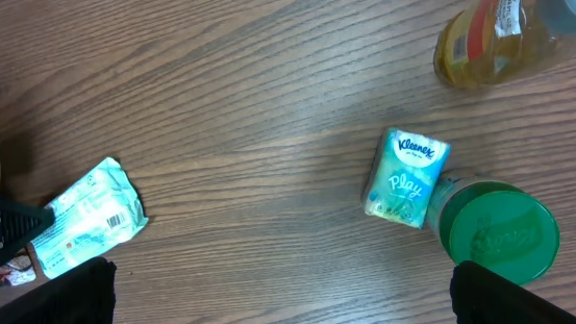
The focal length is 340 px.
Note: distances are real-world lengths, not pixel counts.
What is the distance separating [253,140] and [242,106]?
0.033 meters

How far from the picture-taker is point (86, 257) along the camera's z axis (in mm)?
357

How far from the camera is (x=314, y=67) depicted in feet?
0.976

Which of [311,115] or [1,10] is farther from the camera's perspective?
[1,10]

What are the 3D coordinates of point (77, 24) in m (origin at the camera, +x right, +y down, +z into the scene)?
(-0.210, -0.137, 0.333)

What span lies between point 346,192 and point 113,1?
11.36 inches

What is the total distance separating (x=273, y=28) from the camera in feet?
0.980

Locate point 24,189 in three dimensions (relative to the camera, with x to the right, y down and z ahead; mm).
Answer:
(-291, 30, 373)

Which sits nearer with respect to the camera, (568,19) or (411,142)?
(568,19)

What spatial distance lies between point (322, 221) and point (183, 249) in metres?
0.146

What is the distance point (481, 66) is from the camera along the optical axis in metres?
0.203

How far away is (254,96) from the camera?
1.020 feet

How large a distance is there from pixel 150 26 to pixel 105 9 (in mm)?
51

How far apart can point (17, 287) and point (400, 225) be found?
0.435m

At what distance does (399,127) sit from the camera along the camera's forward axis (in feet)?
0.959

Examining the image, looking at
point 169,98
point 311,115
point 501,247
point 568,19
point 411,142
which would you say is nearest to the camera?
point 568,19

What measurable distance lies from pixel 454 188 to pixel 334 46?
152 millimetres

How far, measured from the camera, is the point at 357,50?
0.289 meters

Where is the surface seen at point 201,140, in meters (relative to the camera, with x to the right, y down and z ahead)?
(-0.083, -0.021, 0.327)

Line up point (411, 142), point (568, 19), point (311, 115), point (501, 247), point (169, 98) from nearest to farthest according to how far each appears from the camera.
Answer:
point (568, 19)
point (501, 247)
point (411, 142)
point (311, 115)
point (169, 98)

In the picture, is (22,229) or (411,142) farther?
(22,229)

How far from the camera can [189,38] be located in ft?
1.030

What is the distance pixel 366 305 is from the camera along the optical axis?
322mm
